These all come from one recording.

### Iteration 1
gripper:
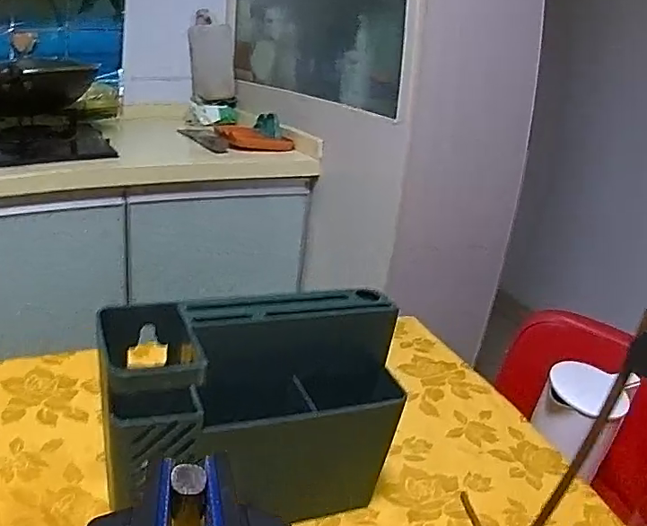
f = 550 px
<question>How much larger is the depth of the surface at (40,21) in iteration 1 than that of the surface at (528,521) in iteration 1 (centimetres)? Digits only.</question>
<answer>76.6</answer>
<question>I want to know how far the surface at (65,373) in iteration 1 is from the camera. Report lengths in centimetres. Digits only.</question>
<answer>51.7</answer>

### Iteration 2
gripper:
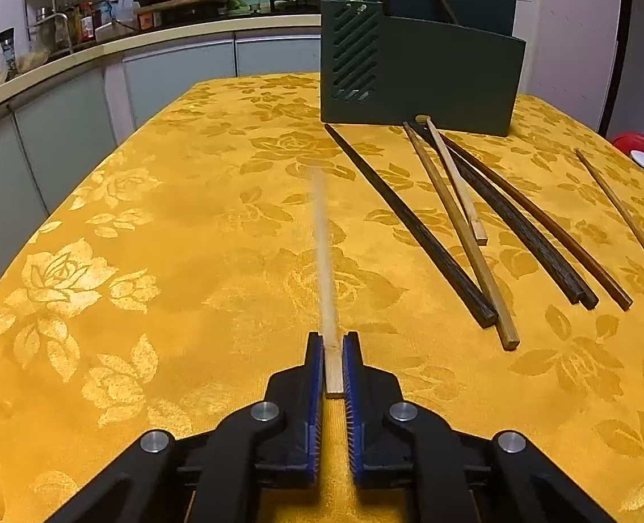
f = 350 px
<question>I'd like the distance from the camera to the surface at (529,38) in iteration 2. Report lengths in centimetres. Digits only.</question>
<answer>63.1</answer>

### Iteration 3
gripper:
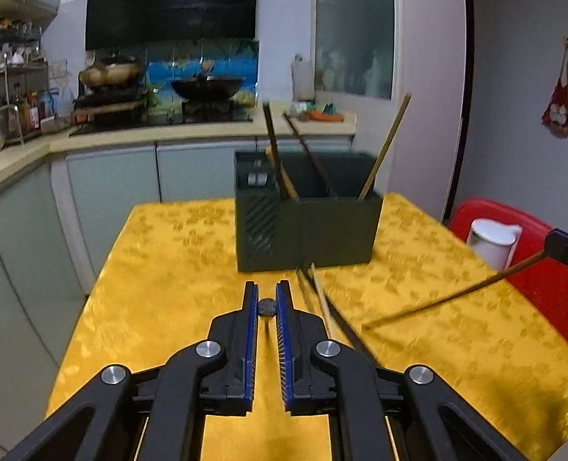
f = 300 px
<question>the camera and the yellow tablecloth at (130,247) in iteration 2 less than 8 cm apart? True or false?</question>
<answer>False.</answer>
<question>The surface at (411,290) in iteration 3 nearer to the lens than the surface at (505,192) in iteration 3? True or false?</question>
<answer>True.</answer>
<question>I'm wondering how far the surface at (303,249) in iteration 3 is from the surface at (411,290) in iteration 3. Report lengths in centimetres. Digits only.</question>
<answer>17.1</answer>
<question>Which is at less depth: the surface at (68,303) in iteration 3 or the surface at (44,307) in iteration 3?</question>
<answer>surface at (44,307) in iteration 3</answer>
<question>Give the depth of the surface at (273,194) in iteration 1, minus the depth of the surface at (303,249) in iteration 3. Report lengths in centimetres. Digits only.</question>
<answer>67.5</answer>
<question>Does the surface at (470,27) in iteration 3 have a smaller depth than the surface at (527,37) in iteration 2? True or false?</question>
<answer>False.</answer>
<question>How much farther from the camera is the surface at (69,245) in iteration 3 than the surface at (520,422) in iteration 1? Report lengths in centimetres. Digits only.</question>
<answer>45.4</answer>
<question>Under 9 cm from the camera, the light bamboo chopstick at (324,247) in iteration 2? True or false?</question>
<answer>False.</answer>
